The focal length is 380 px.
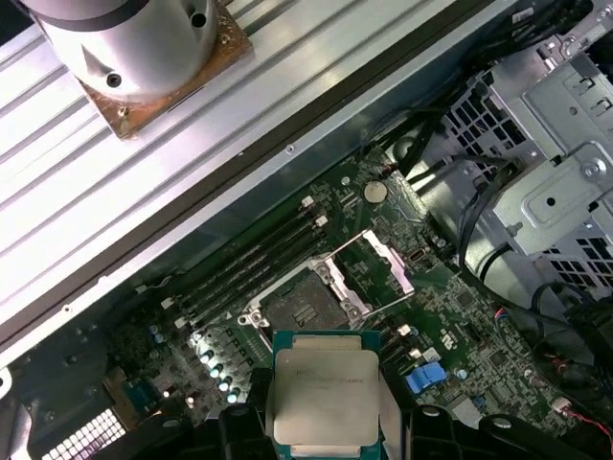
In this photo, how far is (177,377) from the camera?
331mm

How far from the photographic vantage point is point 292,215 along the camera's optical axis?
1.103 feet

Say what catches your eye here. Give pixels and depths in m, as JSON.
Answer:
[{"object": "cpu", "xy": [326, 393], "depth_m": 0.151}]

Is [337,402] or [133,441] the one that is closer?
[133,441]

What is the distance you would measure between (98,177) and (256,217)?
0.169 metres

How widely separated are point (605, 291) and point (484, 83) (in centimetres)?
18.9

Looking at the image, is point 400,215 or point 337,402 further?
point 400,215

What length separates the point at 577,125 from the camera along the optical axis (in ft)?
0.847

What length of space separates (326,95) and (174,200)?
0.304 ft

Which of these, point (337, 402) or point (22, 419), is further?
point (22, 419)

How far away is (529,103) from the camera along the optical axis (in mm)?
260

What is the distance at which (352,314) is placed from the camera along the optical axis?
12.90 inches

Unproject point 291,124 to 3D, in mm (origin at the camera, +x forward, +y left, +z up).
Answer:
(191, 6, 55)

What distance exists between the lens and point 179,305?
0.325 metres

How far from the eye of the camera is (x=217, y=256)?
334 mm

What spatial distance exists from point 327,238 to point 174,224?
0.559 ft

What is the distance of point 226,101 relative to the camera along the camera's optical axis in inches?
14.49

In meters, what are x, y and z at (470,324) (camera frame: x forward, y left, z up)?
(0.330, -0.145, -0.079)
